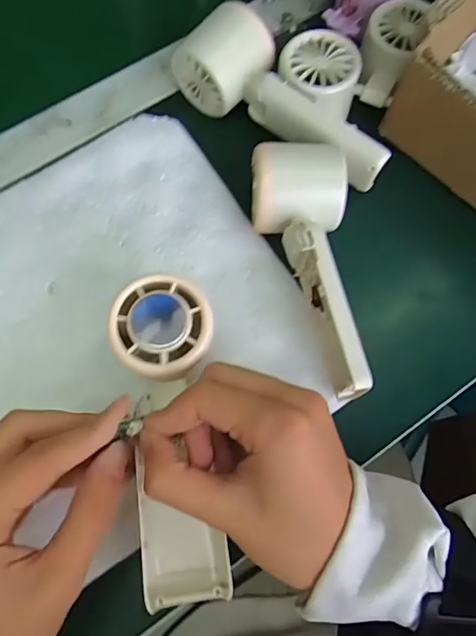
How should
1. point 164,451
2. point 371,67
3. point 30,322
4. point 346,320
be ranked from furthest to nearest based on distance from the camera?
point 371,67
point 30,322
point 346,320
point 164,451

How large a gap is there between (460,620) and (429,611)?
13 mm

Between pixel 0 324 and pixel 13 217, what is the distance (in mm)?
77

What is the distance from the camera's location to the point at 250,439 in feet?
0.689

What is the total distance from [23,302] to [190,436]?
0.152 m

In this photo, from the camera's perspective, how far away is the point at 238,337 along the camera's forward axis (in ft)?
1.003

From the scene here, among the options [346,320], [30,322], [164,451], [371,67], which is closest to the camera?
[164,451]

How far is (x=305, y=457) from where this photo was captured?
8.13 inches

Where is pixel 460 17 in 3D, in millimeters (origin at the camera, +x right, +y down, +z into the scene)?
(166, -224, 354)

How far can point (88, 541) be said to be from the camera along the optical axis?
217mm

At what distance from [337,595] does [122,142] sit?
1.015ft

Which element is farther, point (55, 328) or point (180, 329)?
point (55, 328)

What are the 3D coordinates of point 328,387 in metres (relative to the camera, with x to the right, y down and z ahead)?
(0.055, 0.043, 0.291)

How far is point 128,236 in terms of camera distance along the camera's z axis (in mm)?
322

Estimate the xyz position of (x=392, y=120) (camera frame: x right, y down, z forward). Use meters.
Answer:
(0.108, -0.138, 0.333)

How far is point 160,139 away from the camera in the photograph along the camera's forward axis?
0.341 meters

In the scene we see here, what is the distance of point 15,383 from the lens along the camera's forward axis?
0.290 meters

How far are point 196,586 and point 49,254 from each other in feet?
0.724

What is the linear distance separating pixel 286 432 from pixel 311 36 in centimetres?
27.5

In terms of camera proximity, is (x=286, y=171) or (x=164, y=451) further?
(x=286, y=171)

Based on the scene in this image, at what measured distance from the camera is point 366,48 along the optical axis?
337mm

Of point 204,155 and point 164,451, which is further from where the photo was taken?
point 204,155

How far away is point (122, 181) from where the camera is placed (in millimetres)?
334
